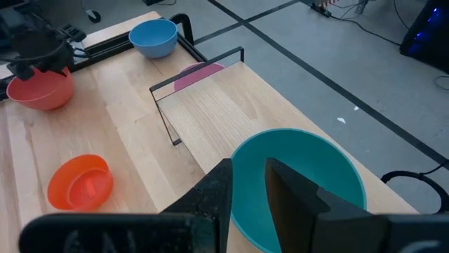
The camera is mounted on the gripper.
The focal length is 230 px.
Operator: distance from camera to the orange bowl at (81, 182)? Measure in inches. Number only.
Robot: 19.4
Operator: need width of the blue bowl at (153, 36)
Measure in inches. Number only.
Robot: 5.8
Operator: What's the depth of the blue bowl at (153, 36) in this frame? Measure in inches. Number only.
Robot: 29.5
